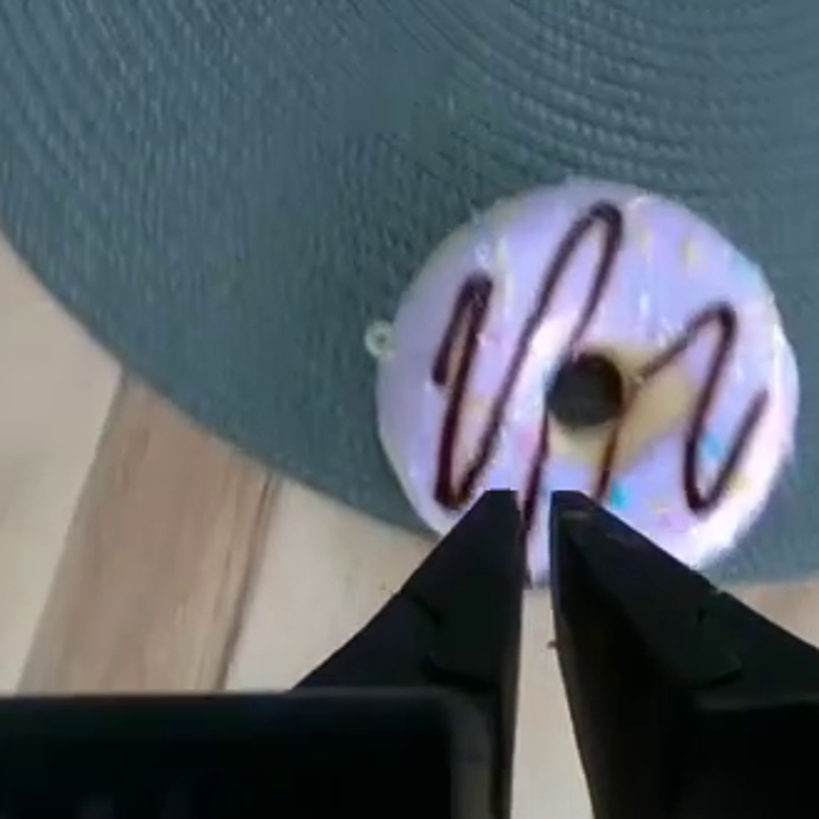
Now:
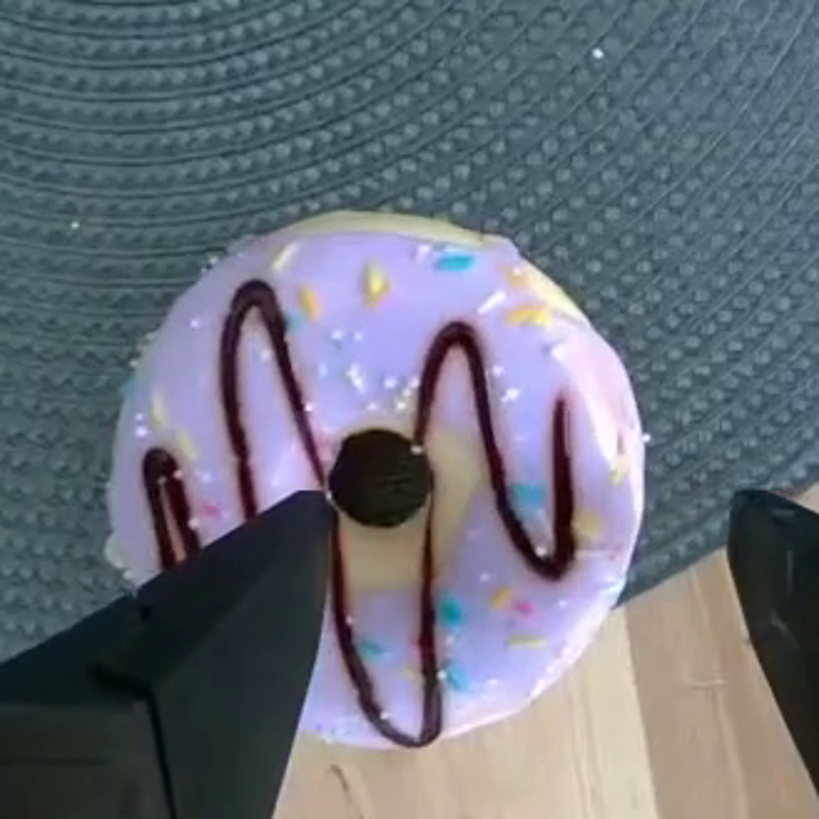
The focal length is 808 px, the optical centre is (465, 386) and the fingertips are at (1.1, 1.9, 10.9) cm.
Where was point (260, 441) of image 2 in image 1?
[557, 309]
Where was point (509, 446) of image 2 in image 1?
[715, 407]
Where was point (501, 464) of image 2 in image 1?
[703, 416]
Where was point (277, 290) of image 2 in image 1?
[624, 219]
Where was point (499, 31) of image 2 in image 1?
[798, 147]
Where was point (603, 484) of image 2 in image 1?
[758, 470]
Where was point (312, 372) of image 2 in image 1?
[618, 284]
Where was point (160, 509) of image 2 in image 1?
[460, 315]
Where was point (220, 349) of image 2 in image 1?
[566, 235]
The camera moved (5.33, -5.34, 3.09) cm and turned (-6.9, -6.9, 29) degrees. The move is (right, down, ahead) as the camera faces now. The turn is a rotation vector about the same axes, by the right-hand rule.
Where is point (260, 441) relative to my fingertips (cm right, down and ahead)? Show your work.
Match in image 1: (557, 309)
Lens distortion: small
Without the rotation = (557, 309) rotated by (6.9, 6.9, -29) degrees = (580, 149)
Shift in x = 580 - 260 = 320 px
Pixels from centre = 580 - 465 = 115 px
Depth = (focal length * move right - pixels from centre * move ahead) / shift = (808 * 5.33 - 115 * 3.09) / 320 = (4306.64 - 355.35) / 320 = 3951.29 / 320 = 12.3 cm
Right of the camera = (x - centre x) * depth / focal length = (260 - 465) * 12.3 / 808 = -3.1 cm
Down from the camera = (y - centre y) * depth / focal length = (441 - 386) * 12.3 / 808 = 0.8 cm
From the fingertips = (right, down, depth) - fingertips = (-3.1, 0.8, 12.3) - (1.1, 1.9, 10.9) = (-4.2, -1.1, 1.4) cm
Between the fingers? no
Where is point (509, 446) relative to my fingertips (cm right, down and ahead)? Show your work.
Match in image 1: (715, 407)
Lens distortion: small
Without the rotation = (715, 407) rotated by (6.9, 6.9, -29) degrees = (779, 156)
Shift in y = 156 - 446 = -290 px
Pixels from centre = 156 - 386 = -230 px
Depth = (focal length * move down - pixels from centre * move ahead) / shift = (808 * (-5.34) - (-230) * 3.09) / (-290) = (-4314.72 - (-710.7)) / (-290) = -3604.02 / (-290) = 12.4 cm
Right of the camera = (x - centre x) * depth / focal length = (509 - 465) * 12.4 / 808 = 0.7 cm
Down from the camera = (y - centre y) * depth / focal length = (446 - 386) * 12.4 / 808 = 0.9 cm
From the fingertips = (right, down, depth) - fingertips = (0.7, 0.9, 12.4) - (1.1, 1.9, 10.9) = (-0.4, -1.0, 1.5) cm
Between the fingers? no
